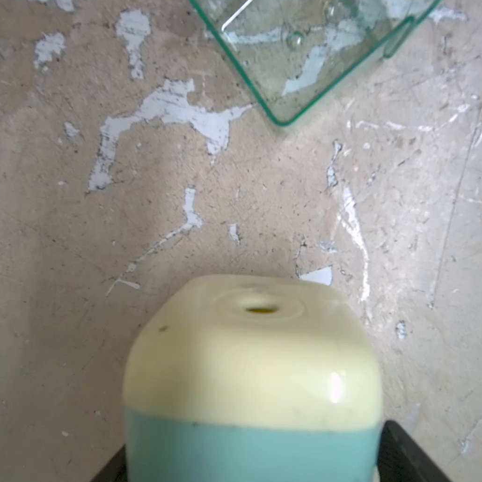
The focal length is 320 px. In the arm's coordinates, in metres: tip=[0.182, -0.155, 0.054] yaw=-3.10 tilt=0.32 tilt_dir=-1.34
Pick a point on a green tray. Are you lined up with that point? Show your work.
Green tray: at (294, 36)
Spot straight below the gripper: (280, 364)
Gap right in the image: about 0.006 m
Gap up in the image: about 0.126 m
Image right, in the arm's axes = (cos(yaw), sin(yaw)) = (cos(-3.10), sin(-3.10)) = (-0.999, -0.042)
Image up, in the arm's axes = (-sin(yaw), cos(yaw)) = (0.042, -0.999)
Move = gap right * image right + gap up * image up = 0.006 * (-0.999, -0.042) + 0.126 * (0.042, -0.999) = (-0.001, -0.126) m
New position = tip + move = (0.182, -0.155) + (-0.001, -0.126) = (0.181, -0.281) m
Length of the move = sqrt((-0.001)^2 + (-0.126)^2) = 0.126 m
Lined up (within 0.02 m)? 0.126 >= 0.02, so no
